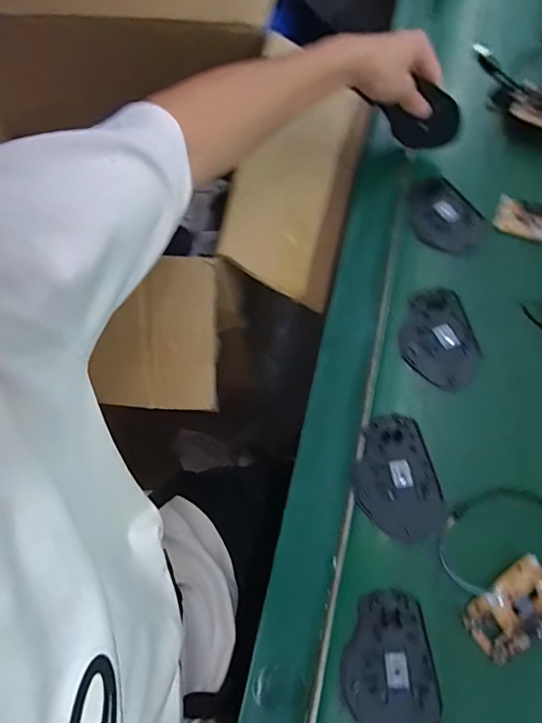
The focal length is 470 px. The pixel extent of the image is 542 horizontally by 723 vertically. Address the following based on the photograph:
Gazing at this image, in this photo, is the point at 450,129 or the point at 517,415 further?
the point at 450,129

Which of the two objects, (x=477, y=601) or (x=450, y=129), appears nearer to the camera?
(x=477, y=601)

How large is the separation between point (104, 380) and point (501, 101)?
0.617m

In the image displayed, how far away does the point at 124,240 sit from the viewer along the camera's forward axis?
0.293m

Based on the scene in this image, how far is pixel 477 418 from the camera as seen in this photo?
0.448 m

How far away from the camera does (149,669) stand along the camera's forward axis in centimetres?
36.7

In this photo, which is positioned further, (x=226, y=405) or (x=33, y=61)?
(x=226, y=405)

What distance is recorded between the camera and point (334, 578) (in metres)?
0.406

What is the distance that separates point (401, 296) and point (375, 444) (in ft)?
0.546

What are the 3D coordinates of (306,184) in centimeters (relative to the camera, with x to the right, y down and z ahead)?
(4.3, -21.7, 57.7)

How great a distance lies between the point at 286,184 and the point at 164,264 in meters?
0.188

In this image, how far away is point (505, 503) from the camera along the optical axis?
415mm

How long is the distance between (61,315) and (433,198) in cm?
46.4

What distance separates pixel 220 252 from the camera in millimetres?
489

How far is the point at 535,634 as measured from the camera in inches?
14.40

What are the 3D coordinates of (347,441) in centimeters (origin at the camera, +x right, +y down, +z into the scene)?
(7.3, 7.7, 44.7)

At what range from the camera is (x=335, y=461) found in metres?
0.442

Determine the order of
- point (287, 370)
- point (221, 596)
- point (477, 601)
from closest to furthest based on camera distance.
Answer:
point (477, 601) < point (221, 596) < point (287, 370)

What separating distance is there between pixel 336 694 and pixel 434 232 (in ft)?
1.529

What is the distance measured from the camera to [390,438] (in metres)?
0.445

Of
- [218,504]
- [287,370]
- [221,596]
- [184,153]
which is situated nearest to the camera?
[184,153]

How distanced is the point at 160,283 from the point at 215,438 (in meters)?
0.728

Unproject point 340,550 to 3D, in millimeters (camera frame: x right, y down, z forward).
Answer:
(61, 167, 414)
